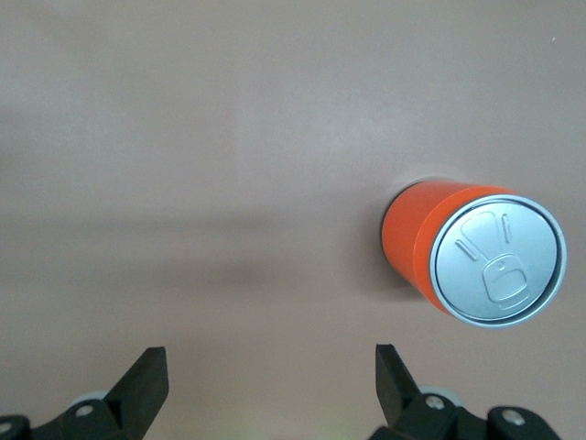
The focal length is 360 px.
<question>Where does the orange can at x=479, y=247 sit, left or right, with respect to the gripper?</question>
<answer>right</answer>
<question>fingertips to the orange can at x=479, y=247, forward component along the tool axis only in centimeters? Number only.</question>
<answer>25.6</answer>
